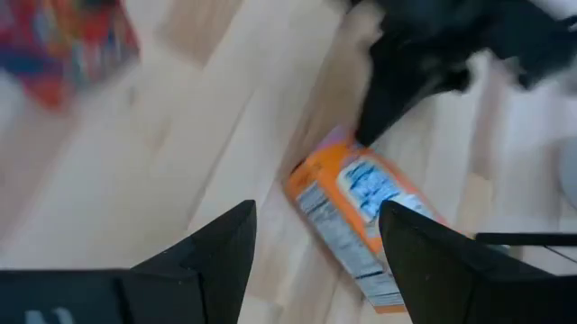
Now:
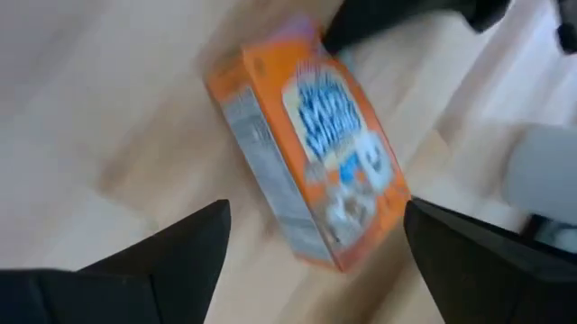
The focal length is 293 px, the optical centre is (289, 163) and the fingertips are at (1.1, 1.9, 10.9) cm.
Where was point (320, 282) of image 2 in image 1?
out of view
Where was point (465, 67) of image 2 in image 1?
[471, 120]
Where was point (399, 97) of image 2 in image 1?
[426, 157]
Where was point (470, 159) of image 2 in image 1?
[518, 187]
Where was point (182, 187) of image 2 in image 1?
[286, 274]
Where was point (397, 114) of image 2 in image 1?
[431, 172]
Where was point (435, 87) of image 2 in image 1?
[452, 142]
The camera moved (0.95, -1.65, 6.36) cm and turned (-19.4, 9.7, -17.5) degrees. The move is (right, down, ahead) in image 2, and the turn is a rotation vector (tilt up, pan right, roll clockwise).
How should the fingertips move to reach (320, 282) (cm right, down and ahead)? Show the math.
Match in image 1: out of view, so can't triangulate
Depth ≈ 22.3 cm
Right of the camera = (x − centre x) × depth / focal length = (320 − 289) × 22.3 / 293 = 2.4 cm
Down from the camera = (y − centre y) × depth / focal length = (282 − 163) × 22.3 / 293 = 9.1 cm
Offset = (right, down, depth) − fingertips = (2.4, 9.1, 22.3) − (1.1, 1.9, 10.9) = (1.3, 7.2, 11.4) cm
If I closed now, would that point be between the fingertips? no
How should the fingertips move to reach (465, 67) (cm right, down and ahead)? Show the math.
Match in image 1: (471, 120)
Lens distortion: small
With the camera's turn undone = (471, 120) rotated by (19.4, -9.7, 17.5) degrees = (438, 72)
Shift in x = 438 − 465 = -27 px
Pixels from centre = 438 − 289 = 149 px
Depth = (focal length × move right − pixels from centre × move ahead) / shift = (293 × 0.95 − 149 × 6.36) / (-27) = (278.35 − 947.64) / (-27) = -669.29 / (-27) = 24.8 cm
Right of the camera ≈ 15.1 cm
Down from the camera ≈ -8.2 cm
Offset = (right, down, depth) − fingertips = (15.1, -8.2, 24.8) − (1.1, 1.9, 10.9) = (14.0, -10.1, 13.9) cm
If I closed now, would that point be between the fingertips? no
